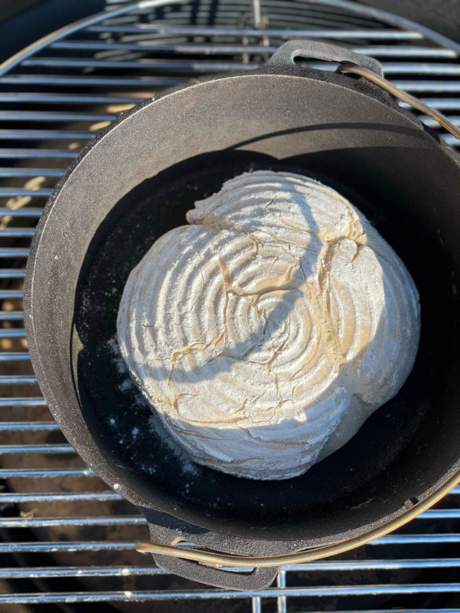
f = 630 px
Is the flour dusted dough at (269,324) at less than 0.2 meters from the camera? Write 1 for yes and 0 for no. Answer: 0
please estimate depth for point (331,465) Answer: 0.49 meters.
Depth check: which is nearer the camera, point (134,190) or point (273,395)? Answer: Point (273,395).
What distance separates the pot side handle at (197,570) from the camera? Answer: 0.43 meters.
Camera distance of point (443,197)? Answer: 0.47 meters.
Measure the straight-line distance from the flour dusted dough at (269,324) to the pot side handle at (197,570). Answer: 0.17 meters.
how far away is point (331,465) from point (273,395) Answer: 0.09 meters.
